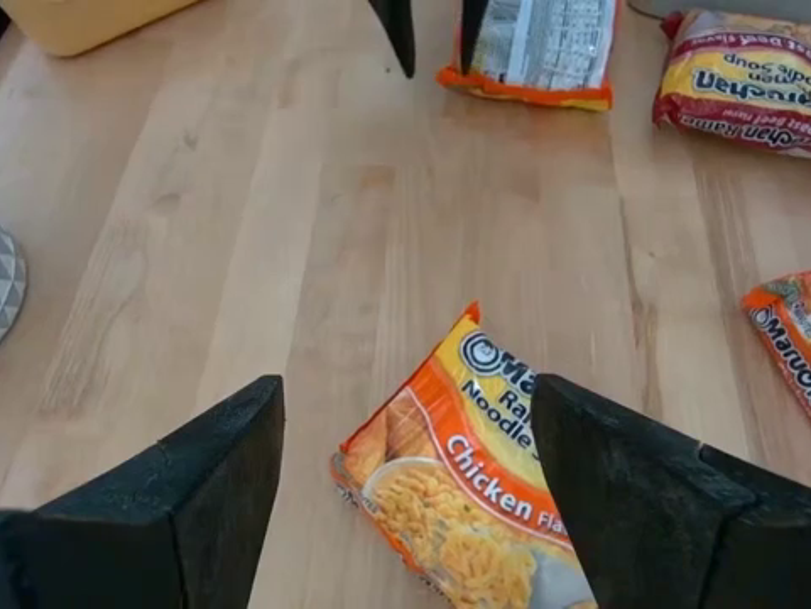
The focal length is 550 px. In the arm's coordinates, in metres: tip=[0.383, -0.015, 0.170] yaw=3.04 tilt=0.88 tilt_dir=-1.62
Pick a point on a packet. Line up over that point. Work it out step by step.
Packet: at (435, 466)
Going straight down, the gripper lands at: (410, 522)
Gap right in the picture ~ 0.012 m
Gap up in the picture ~ 0.023 m
Picture right, in the arm's axes = (cos(yaw), sin(yaw)) = (cos(3.04), sin(3.04)) = (-0.995, 0.101)
Picture up, in the arm's axes = (-sin(yaw), cos(yaw)) = (-0.101, -0.995)
Move = gap right * picture right + gap up * picture up = 0.012 * (-0.995, 0.101) + 0.023 * (-0.101, -0.995) = (-0.014, -0.022) m
New position = tip + move = (0.383, -0.015) + (-0.014, -0.022) = (0.369, -0.037) m
Distance to move = sqrt((-0.014)**2 + (-0.022)**2) = 0.026 m
Lined up before moving (within 0.02 m)? 0.026 >= 0.02, so no
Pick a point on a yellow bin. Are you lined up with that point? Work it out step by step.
Yellow bin: at (71, 26)
Going straight down, the gripper lands at: (410, 522)
Gap right in the picture ~ -0.240 m
Gap up in the picture ~ 0.352 m
Picture right, in the arm's axes = (cos(yaw), sin(yaw)) = (cos(3.04), sin(3.04)) = (-0.995, 0.101)
Picture up, in the arm's axes = (-sin(yaw), cos(yaw)) = (-0.101, -0.995)
Move = gap right * picture right + gap up * picture up = -0.240 * (-0.995, 0.101) + 0.352 * (-0.101, -0.995) = (0.203, -0.374) m
New position = tip + move = (0.383, -0.015) + (0.203, -0.374) = (0.586, -0.389) m
Distance to move = sqrt(0.203**2 + (-0.374)**2) = 0.426 m
Lined up (within 0.02 m)? 0.426 >= 0.02, so no
